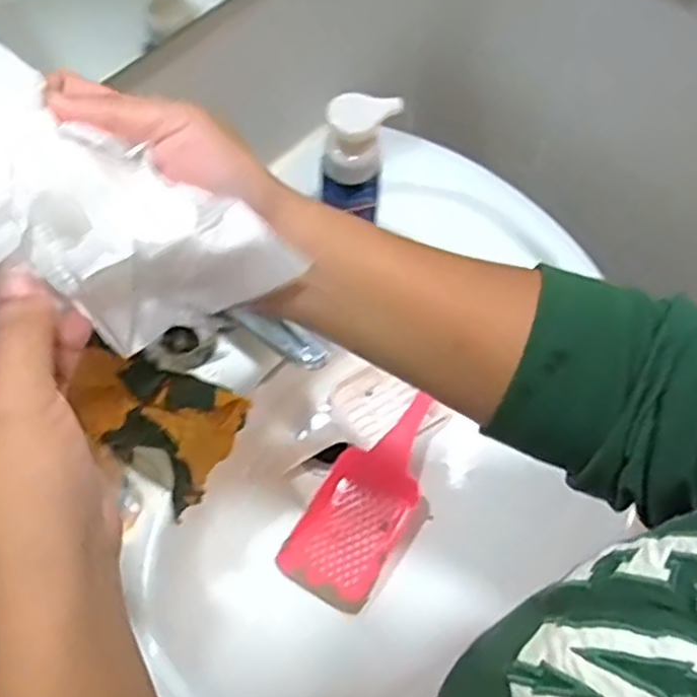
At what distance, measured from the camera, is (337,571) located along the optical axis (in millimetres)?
701

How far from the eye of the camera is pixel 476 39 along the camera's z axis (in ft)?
2.259

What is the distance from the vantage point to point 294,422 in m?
0.760

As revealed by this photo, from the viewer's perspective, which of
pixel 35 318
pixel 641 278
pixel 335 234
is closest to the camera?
pixel 35 318

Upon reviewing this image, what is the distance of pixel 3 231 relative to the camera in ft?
0.889

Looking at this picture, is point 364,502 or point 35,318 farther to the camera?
point 364,502

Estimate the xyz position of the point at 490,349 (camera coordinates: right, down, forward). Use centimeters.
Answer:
(6.4, 0.0, 33.4)

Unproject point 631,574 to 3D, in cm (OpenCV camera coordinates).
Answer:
(9.4, 7.4, 24.9)

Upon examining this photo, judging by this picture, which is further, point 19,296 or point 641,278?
point 641,278

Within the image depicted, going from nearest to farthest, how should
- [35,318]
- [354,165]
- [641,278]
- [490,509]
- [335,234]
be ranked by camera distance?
[35,318] → [335,234] → [354,165] → [490,509] → [641,278]

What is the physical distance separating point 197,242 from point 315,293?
0.187ft

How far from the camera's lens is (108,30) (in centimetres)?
94.0

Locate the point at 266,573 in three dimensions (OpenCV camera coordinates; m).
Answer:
(-0.073, 0.204, 0.704)

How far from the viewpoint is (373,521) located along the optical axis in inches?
28.86

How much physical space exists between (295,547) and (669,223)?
1.582ft

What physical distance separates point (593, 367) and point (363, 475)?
0.427 m

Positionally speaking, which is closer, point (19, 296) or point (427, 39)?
point (19, 296)

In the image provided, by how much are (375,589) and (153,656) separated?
0.677ft

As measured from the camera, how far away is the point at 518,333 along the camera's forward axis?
1.100ft

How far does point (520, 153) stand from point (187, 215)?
1.790 feet

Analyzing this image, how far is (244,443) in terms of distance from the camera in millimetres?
743

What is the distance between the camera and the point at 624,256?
0.791 metres

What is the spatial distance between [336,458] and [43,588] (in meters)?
0.514
